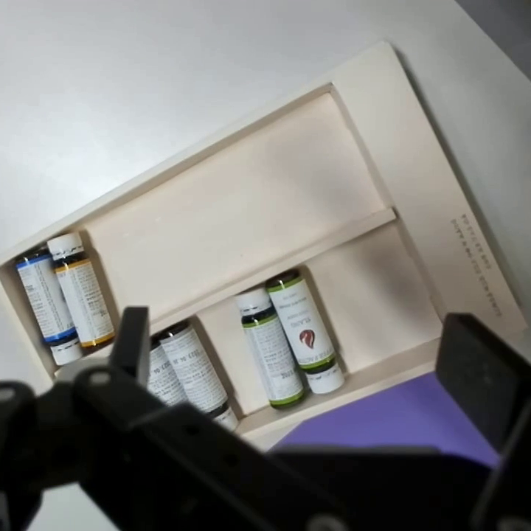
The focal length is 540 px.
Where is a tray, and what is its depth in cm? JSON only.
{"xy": [408, 147], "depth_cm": 30.3}
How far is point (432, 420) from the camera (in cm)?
35.2
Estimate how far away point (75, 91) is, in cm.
35.5
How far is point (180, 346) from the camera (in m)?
0.349
